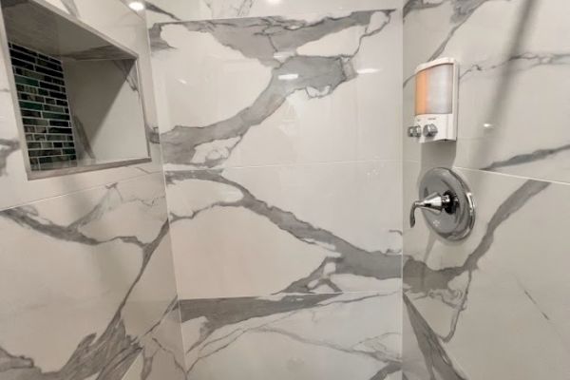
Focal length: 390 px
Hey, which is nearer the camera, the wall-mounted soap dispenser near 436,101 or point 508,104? point 508,104
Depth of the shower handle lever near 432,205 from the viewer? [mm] approximately 963 mm
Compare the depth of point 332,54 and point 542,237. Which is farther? point 332,54
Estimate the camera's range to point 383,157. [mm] approximately 1289 mm
